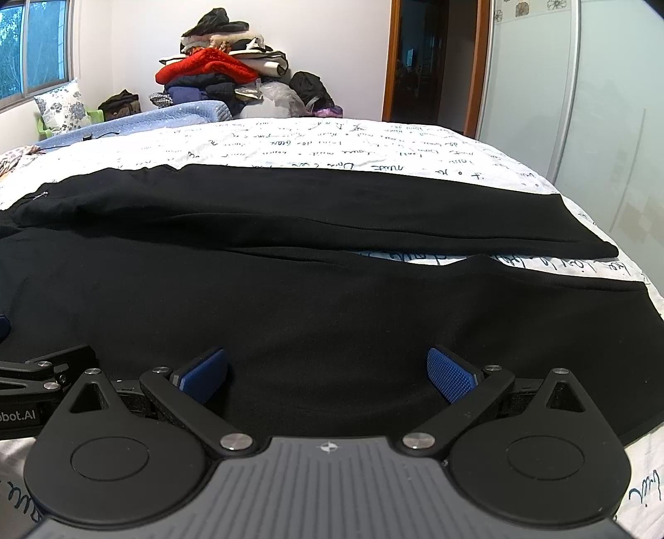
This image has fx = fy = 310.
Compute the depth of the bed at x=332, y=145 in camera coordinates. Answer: Depth: 0.447m.
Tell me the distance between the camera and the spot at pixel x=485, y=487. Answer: Its depth is about 0.040m.
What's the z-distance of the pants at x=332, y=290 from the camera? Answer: The depth is 0.172m.
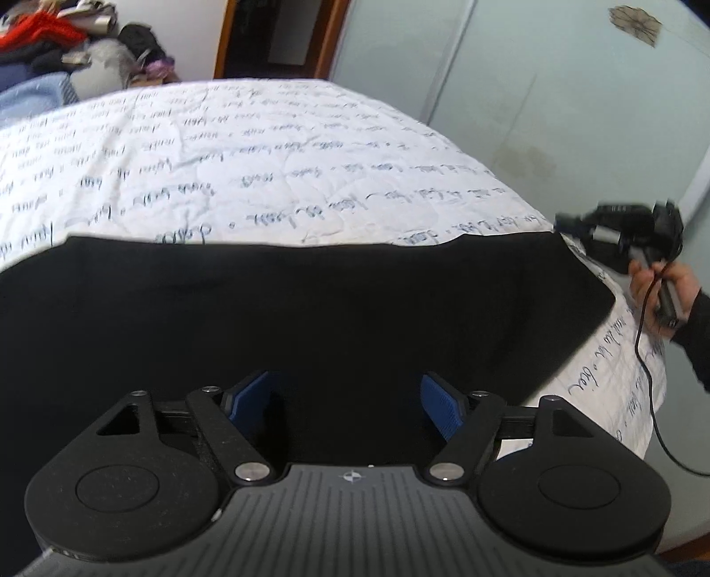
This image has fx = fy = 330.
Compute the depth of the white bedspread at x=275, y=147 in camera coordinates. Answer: Depth: 0.363m.
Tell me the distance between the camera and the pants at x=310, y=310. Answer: Its depth is about 0.206m.
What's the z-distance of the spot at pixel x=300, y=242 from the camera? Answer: The depth is 0.256m.
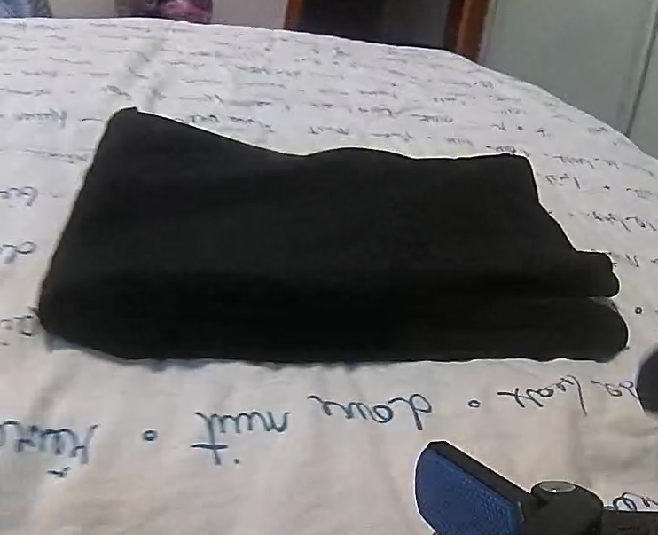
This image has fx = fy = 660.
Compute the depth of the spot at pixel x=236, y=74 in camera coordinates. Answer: Depth: 0.645m.
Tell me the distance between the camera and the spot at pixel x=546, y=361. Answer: Its depth is about 0.308m.
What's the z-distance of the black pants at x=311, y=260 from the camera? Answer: The depth is 0.313m.
